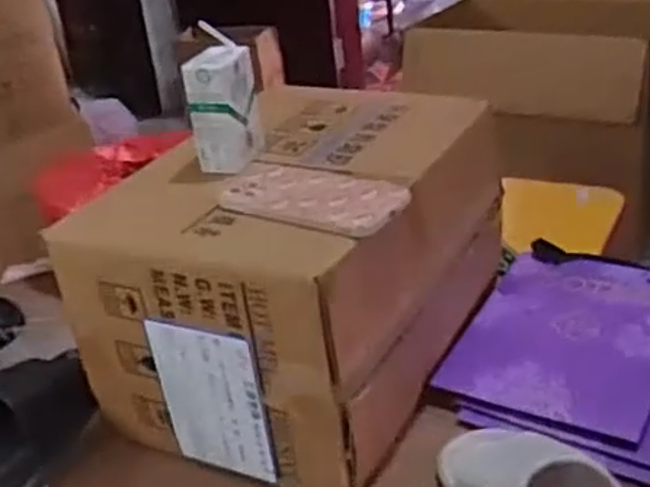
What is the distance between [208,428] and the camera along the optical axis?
30.26 inches

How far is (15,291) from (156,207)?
0.45m

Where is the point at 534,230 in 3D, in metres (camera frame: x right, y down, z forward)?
(0.282, -0.018, 1.144)

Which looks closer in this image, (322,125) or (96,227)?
(96,227)

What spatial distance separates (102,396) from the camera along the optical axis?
815mm

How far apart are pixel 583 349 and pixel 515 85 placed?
1.18m

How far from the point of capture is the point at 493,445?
0.69 meters

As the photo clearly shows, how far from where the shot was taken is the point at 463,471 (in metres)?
0.71

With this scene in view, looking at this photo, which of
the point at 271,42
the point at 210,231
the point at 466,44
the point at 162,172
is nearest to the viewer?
the point at 210,231

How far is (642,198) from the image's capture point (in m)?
1.79

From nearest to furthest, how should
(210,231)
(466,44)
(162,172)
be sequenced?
(210,231)
(162,172)
(466,44)

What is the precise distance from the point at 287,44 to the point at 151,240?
86.45 inches

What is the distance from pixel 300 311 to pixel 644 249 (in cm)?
141.9

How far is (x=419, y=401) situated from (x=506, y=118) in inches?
47.64

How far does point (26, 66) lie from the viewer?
1.87m

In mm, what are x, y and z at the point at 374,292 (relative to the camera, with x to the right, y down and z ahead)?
(40, 40, 693)

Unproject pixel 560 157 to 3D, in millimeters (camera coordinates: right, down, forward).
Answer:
(524, -191, 1882)

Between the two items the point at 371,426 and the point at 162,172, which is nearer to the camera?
the point at 371,426

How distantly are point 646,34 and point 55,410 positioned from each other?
1.43 meters

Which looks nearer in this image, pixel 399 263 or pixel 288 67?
pixel 399 263

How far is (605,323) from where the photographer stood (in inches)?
33.87

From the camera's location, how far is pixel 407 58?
6.737 feet

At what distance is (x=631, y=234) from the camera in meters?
1.82
